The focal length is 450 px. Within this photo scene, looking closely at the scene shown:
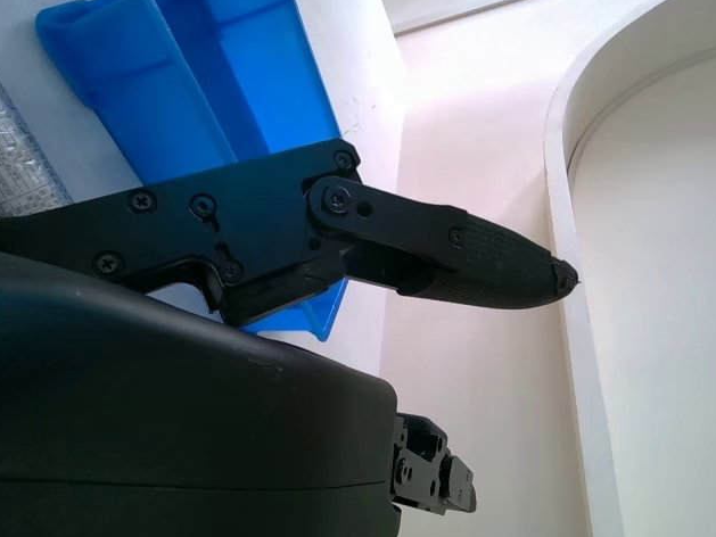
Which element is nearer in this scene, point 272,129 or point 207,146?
point 207,146

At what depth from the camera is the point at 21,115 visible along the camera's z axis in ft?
0.652

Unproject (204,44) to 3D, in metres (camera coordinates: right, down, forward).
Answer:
(-0.105, -0.153, 0.306)

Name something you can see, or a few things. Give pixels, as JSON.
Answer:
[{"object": "tray", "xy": [192, 76]}]

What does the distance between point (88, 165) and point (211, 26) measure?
0.477 ft

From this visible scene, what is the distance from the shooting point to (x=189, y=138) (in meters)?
0.227

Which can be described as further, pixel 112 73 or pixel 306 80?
pixel 306 80

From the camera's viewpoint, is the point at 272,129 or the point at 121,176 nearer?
the point at 121,176

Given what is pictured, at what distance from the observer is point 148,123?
22.6cm

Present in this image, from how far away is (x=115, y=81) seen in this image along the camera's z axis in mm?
213

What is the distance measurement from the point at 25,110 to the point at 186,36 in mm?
128

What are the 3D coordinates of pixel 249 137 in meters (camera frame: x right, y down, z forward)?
(-0.082, -0.100, 0.341)

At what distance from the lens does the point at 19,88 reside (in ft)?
0.655

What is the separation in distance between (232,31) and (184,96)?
0.429 ft

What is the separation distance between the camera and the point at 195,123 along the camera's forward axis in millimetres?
220

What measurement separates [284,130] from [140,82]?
0.145m

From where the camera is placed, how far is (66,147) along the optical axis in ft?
0.712

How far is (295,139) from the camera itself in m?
0.351
